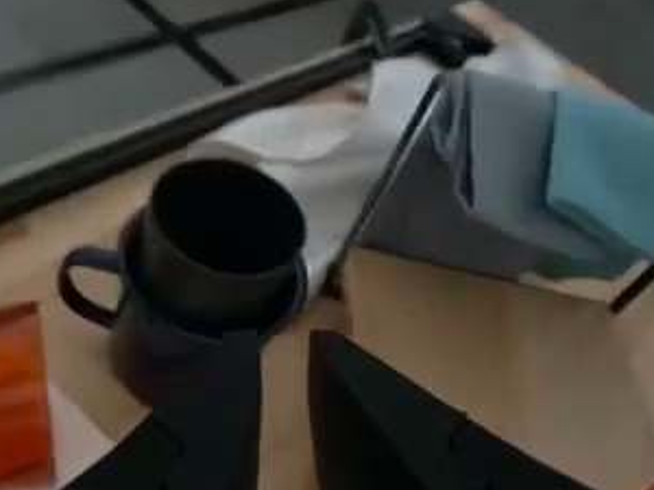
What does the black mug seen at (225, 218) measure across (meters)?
0.078 m
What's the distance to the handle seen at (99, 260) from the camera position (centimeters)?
37.9 cm
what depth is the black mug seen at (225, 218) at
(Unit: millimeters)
375 mm
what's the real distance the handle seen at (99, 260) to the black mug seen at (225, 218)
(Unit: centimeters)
7.1 cm
